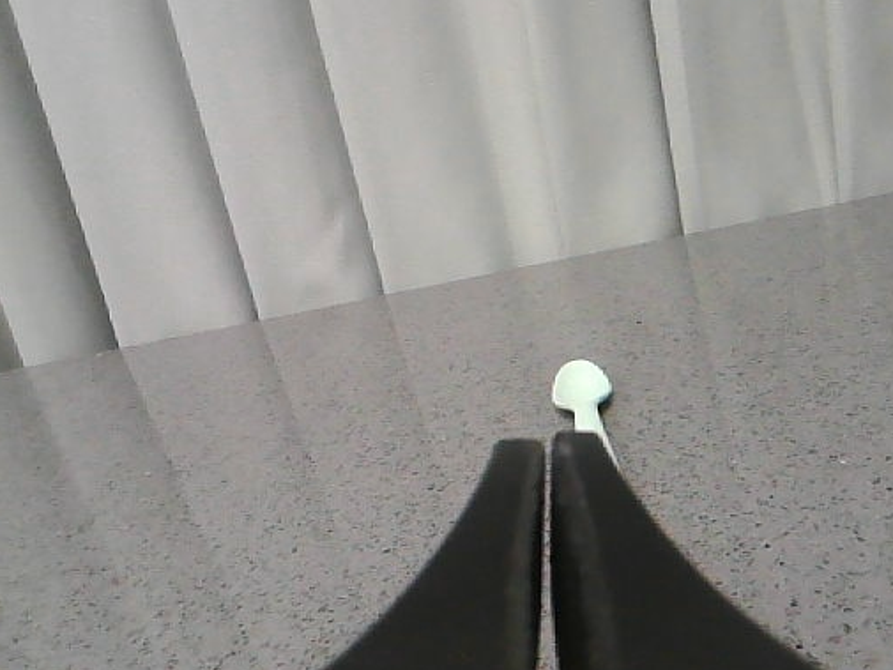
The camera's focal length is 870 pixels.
Q: Identify whether the spoon is left or right of the gripper in the image. Reply in plain English.
A: Right!
Q: would 80 centimetres of forward travel leave the gripper short of the spoon
A: no
